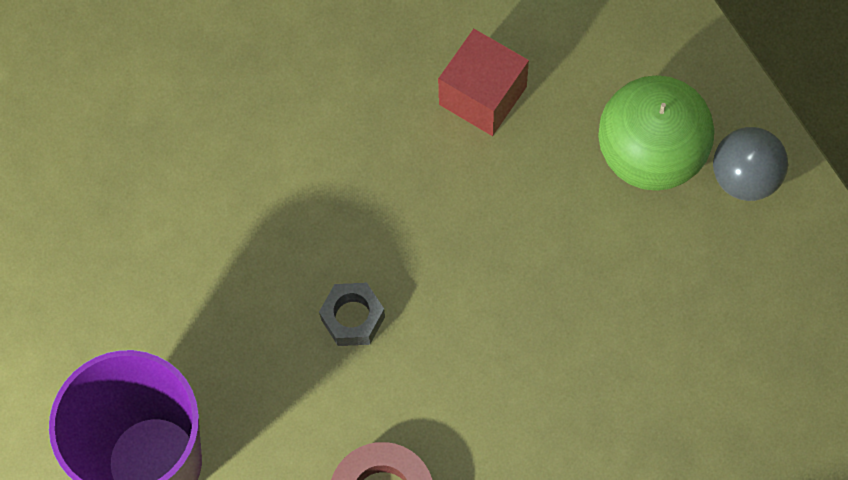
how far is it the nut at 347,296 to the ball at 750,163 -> about 24.1 centimetres
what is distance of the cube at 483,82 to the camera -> about 104.4 centimetres
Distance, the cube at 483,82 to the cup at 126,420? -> about 28.0 centimetres
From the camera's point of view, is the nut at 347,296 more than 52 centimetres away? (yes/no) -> yes
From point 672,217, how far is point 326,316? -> about 21.1 centimetres
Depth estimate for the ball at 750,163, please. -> about 102.1 centimetres
